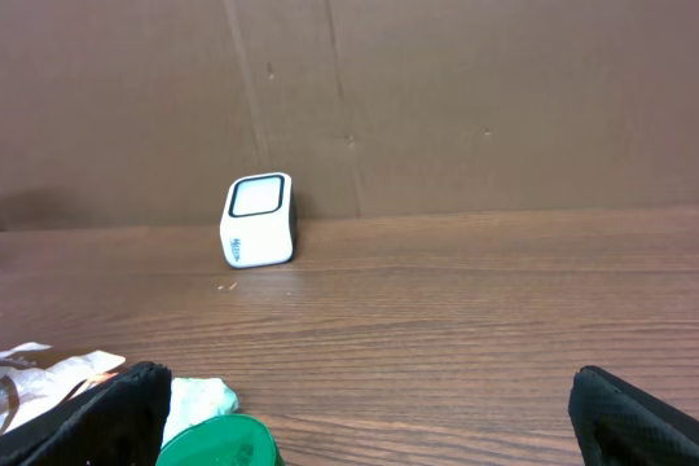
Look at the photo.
Please estimate how far the green lid at pixel (229, 440) lies ahead of the gripper tips along its pointing axis.
approx. 7.4 cm
With depth held fixed, what translation aligns the gripper with the green lid at pixel (229, 440)?
left by 7.2 cm, down by 11.1 cm
